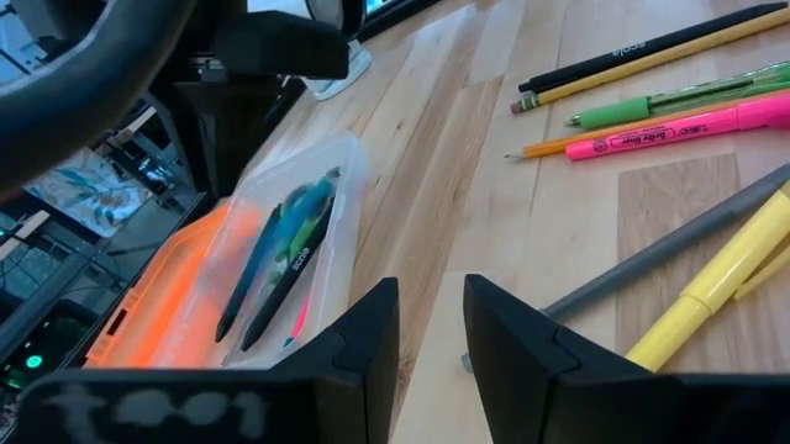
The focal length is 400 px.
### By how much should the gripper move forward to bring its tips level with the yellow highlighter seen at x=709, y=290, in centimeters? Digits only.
2.3

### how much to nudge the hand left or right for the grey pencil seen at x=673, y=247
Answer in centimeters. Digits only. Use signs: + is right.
10.0

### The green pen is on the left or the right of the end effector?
right

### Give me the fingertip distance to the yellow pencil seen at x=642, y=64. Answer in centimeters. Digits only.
22.4

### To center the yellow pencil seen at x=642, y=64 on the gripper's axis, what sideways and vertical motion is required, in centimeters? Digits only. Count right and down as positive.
[13.8, -6.5]

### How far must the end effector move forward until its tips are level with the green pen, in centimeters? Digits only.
11.8

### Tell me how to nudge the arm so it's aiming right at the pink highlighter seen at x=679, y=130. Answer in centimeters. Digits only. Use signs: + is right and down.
[12.4, -3.4]

